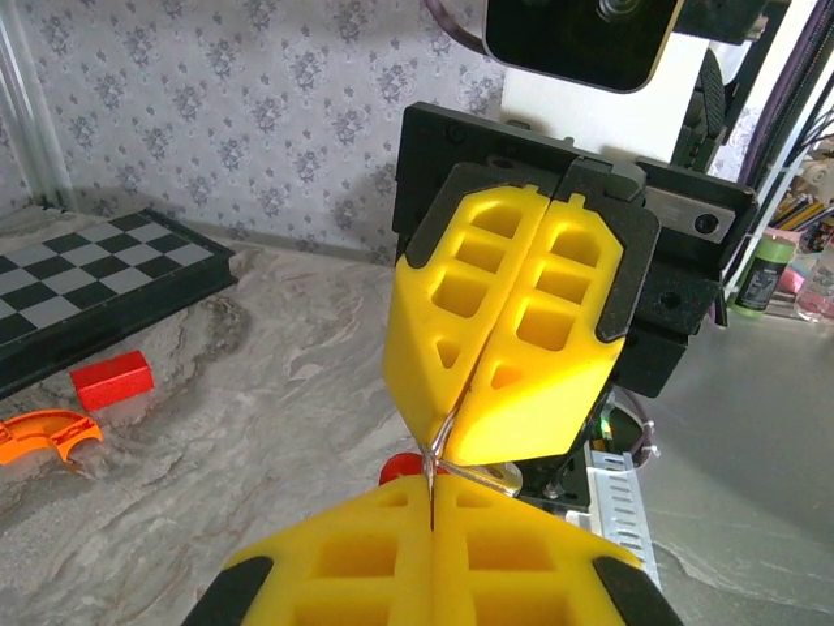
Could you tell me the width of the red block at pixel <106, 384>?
Close to 3.7 cm.

